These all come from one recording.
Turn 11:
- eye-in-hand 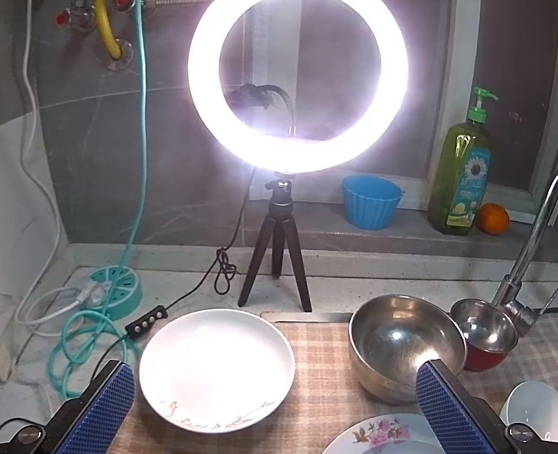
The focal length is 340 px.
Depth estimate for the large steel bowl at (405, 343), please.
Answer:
381 mm
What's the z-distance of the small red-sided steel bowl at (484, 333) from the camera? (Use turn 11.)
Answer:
405 mm
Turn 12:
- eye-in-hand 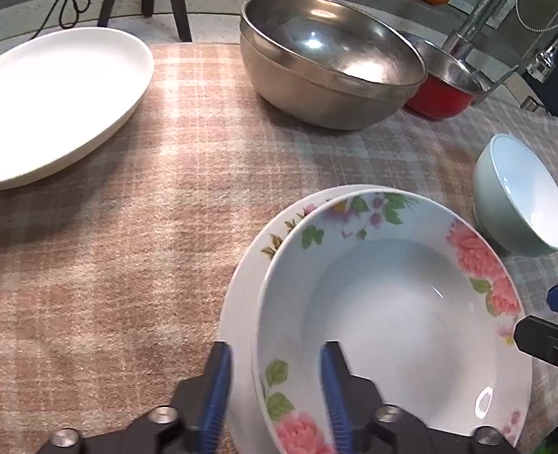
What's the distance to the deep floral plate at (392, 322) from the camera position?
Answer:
176 mm
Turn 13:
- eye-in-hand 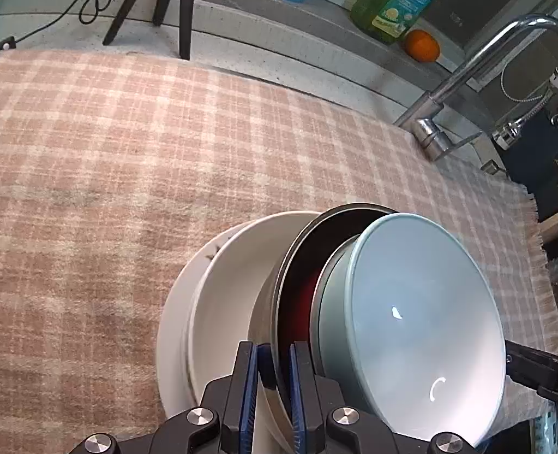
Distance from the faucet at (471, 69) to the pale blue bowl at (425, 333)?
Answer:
398 mm
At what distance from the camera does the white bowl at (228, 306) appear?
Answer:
176 mm
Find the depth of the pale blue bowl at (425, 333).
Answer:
142 mm
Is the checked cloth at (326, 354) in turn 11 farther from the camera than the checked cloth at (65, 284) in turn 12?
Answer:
Yes
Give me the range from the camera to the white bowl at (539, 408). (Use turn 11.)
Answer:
272 mm
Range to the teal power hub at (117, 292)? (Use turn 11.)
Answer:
491 mm
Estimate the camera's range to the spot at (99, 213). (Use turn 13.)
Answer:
209 mm
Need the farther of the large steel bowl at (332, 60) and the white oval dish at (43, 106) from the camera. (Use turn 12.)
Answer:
The large steel bowl
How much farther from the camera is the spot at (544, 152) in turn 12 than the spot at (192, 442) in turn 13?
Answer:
341 mm
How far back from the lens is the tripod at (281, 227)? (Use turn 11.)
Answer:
482 mm
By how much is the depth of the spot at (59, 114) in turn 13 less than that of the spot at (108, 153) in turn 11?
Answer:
267 mm
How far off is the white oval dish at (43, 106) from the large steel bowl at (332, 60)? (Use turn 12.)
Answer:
241 mm
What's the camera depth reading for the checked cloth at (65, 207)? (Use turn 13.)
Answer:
200 mm
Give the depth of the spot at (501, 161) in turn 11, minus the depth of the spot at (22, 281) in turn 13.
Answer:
507 mm
